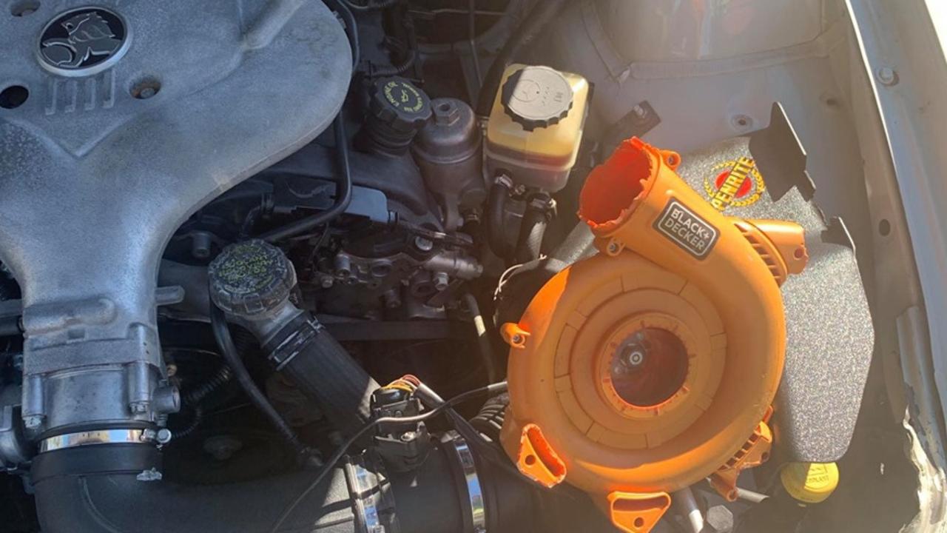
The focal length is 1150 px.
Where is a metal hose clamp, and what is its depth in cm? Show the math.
Pixel: (98, 438)
Edges: (40, 443), (156, 434)
Size in the image = √((156 − 40)² + (443 − 434)²) = 116 px
True size ≈ 8.1 cm
Depth = focal length × true size / size in the image = 1150 × 8.1 / 116 = 80.3 cm
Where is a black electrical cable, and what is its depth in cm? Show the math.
Pixel: (376, 423)
Edges: (270, 531), (504, 381)
Size in the image = √((504 − 270)² + (531 − 381)²) = 278 px
True size ≈ 21.2 cm
Depth = focal length × true size / size in the image = 1150 × 21.2 / 278 = 87.7 cm
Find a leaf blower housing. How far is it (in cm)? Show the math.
Pixel: (649, 340)
Edges: (595, 494), (703, 201)
Size in the image = √((703 − 595)² + (494 − 201)²) = 312 px
True size ≈ 23.4 cm
Depth = focal length × true size / size in the image = 1150 × 23.4 / 312 = 86.2 cm
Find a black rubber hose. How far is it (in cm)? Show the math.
Pixel: (246, 377)
Edges: (210, 306), (301, 454)
Size in the image = √((301 − 210)² + (454 − 306)²) = 174 px
True size ≈ 13.6 cm
Depth = focal length × true size / size in the image = 1150 × 13.6 / 174 = 89.9 cm
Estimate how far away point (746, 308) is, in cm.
85.9
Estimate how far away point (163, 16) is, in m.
0.92
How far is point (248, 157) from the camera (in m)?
0.88
